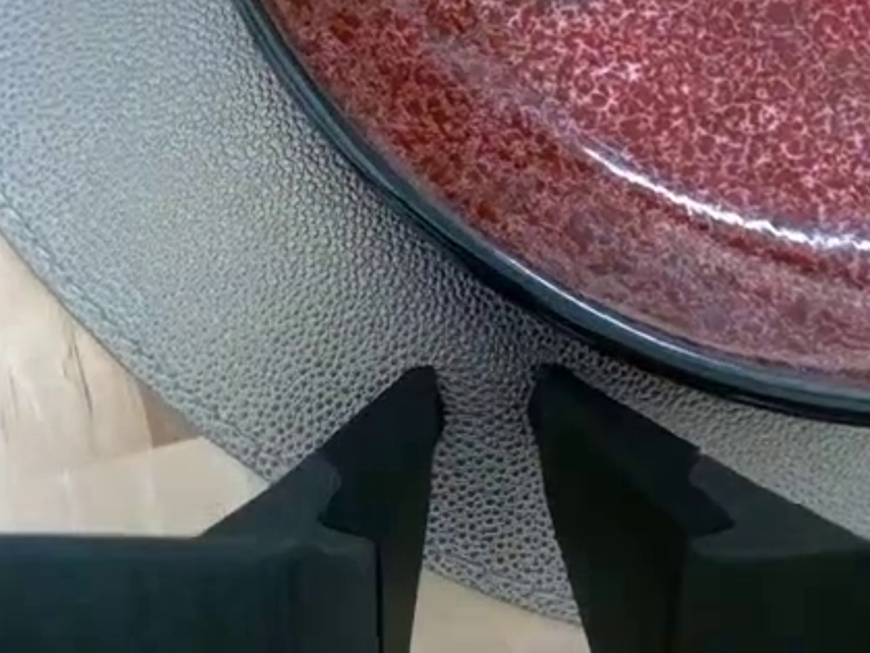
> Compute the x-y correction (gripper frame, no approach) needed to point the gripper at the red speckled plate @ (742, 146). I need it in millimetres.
It's 41 mm right and 40 mm up in the gripper's frame.
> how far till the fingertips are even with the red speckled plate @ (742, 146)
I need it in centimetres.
Roughly 1.4 cm ahead of the tips.
